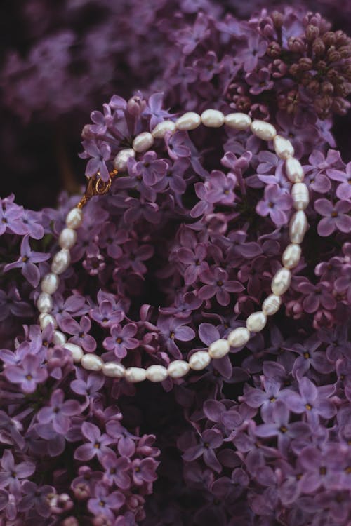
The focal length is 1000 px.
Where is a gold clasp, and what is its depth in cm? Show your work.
Pixel: (96, 187)
Opposite edges: (76, 205), (116, 170)
Apparent size = sqrt((116 - 76)**2 + (205 - 170)**2) = 53 px
Real size ~ 2.2 cm
Depth = focal length * real size / apparent size = 1000 * 2.2 / 53 = 41.5 cm
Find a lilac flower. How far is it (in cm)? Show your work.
Pixel: (28, 262)
Opposite edges: (25, 235), (33, 286)
Apparent size = sqrt((33 - 25)**2 + (286 - 235)**2) = 52 px
Real size ~ 2.0 cm
Depth = focal length * real size / apparent size = 1000 * 2.0 / 52 = 38.5 cm
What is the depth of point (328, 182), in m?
0.381
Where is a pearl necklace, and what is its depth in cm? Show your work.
Pixel: (253, 318)
Opposite edges: (78, 362), (285, 139)
Apparent size = sqrt((285 - 78)**2 + (362 - 139)**2) = 304 px
Real size ~ 11.7 cm
Depth = focal length * real size / apparent size = 1000 * 11.7 / 304 = 38.5 cm
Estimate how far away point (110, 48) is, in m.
0.499
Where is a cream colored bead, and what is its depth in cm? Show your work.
Pixel: (297, 226)
Opposite edges: (295, 242), (300, 210)
Apparent size = sqrt((300 - 295)**2 + (242 - 210)**2) = 32 px
Real size ~ 1.2 cm
Depth = focal length * real size / apparent size = 1000 * 1.2 / 32 = 37.5 cm
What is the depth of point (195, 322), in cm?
39.6
